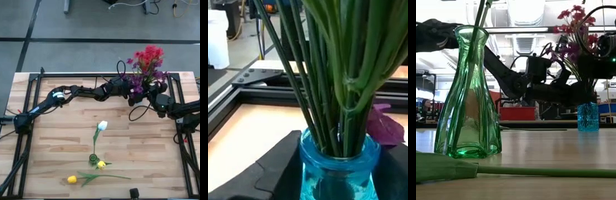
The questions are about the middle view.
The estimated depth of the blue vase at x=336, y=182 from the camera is 9cm.
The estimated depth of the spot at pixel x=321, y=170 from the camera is 9cm.
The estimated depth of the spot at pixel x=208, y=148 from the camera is 26cm.
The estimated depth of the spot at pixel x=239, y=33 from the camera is 383cm.
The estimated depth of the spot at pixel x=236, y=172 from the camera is 23cm.
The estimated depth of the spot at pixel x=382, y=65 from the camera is 7cm.
